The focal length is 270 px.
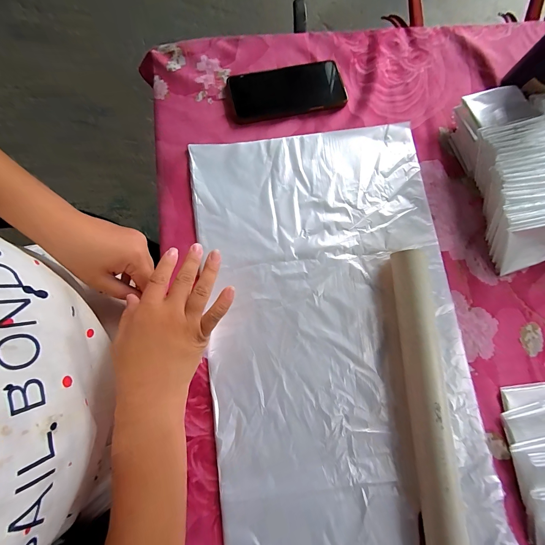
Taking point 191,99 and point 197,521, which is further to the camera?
point 191,99

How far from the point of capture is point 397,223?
34.5 centimetres

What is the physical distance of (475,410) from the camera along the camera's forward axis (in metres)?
0.31

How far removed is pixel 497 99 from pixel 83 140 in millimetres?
1264

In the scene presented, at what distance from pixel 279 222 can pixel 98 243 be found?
201 mm

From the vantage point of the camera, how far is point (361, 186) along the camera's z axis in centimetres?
35.4

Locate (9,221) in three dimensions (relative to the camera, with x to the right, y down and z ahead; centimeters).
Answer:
(-23.8, -4.6, 24.1)

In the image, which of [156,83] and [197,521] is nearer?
[197,521]

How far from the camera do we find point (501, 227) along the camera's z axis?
12.51 inches

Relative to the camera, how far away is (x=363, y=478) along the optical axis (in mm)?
291

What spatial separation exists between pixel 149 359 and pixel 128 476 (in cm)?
8.5

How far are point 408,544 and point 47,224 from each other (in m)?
0.48

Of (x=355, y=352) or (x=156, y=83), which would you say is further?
(x=156, y=83)

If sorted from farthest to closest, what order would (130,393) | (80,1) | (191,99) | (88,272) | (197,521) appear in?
(80,1) → (191,99) → (197,521) → (88,272) → (130,393)

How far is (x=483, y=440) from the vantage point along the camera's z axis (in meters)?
0.30

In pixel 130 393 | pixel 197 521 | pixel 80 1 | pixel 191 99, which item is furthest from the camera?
pixel 80 1

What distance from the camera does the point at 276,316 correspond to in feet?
1.06

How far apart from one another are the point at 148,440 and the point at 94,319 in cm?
13.2

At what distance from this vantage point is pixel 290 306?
32.5 centimetres

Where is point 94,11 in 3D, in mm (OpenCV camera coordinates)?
(-715, -1045, 1063)

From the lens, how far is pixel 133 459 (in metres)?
0.20

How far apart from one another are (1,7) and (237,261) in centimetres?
160.1

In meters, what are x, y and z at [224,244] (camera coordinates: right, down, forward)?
(-0.061, -0.035, 0.336)
